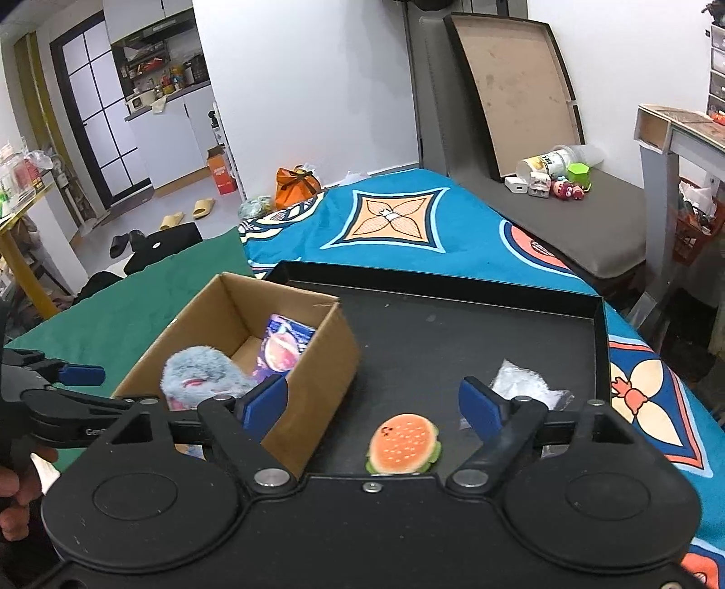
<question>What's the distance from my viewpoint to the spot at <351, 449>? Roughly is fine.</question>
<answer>The camera is 27 centimeters from the spot at <351, 449>.</answer>
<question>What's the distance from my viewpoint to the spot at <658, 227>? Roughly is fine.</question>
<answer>The camera is 32 centimeters from the spot at <658, 227>.</answer>
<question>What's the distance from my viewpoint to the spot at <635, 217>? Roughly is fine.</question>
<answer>The camera is 49 centimeters from the spot at <635, 217>.</answer>
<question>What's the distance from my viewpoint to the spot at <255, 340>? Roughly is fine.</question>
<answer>The camera is 36 centimeters from the spot at <255, 340>.</answer>
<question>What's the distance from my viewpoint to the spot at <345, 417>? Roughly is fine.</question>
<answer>The camera is 29 centimeters from the spot at <345, 417>.</answer>
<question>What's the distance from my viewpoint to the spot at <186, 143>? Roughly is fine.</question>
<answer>The camera is 204 centimeters from the spot at <186, 143>.</answer>
